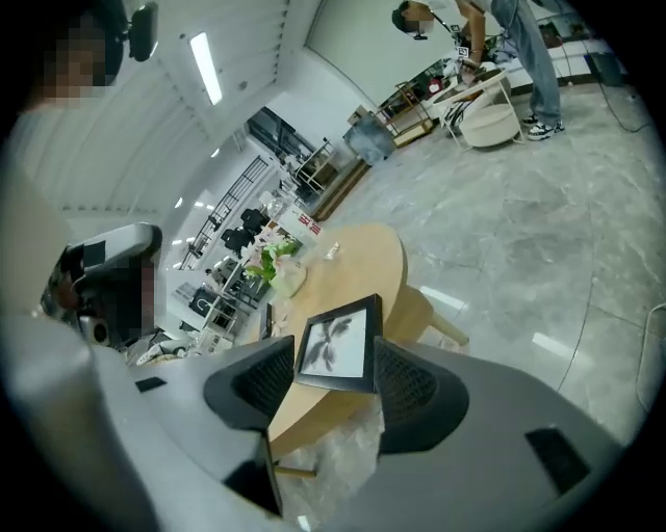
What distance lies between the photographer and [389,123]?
75.25 inches

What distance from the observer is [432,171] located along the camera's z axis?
3.578ft

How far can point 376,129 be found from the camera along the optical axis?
2.134 m

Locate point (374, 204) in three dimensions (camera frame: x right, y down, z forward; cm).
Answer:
(42.8, -63.4, 159.3)

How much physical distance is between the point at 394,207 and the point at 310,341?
128.4cm

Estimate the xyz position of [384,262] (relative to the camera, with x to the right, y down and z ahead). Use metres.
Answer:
(0.080, -0.002, 0.242)

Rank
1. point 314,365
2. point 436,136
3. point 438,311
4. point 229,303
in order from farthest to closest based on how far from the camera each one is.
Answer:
1. point 229,303
2. point 436,136
3. point 438,311
4. point 314,365

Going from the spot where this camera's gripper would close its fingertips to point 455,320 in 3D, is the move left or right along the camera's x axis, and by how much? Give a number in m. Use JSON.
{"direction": "right", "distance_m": 0.438}

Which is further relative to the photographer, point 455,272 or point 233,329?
point 233,329

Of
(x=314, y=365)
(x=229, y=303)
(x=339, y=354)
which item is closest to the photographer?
(x=339, y=354)

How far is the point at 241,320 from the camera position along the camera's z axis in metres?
3.210

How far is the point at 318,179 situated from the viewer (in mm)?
4112

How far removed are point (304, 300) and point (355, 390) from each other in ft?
0.892

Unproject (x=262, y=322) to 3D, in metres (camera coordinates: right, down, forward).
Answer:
(-0.230, 0.191, 0.470)

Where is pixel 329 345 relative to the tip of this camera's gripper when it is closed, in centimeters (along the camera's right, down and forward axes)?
(0.1, 5.8, 9.3)

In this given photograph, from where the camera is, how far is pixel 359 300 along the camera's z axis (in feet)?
0.668

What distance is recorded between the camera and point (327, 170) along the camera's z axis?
4.140m

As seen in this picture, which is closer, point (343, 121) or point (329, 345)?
point (329, 345)

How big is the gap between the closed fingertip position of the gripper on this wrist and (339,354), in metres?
0.091

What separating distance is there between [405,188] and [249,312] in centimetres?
377.9

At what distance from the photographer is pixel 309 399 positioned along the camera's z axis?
180mm

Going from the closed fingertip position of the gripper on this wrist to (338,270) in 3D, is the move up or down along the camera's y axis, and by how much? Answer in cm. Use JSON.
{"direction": "up", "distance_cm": 3.8}

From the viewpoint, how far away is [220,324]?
308.3cm

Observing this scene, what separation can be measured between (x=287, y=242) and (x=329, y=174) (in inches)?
178.77

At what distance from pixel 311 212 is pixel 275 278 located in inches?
116.40

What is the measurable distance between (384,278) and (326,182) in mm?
4570

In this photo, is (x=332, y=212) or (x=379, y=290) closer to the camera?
(x=379, y=290)
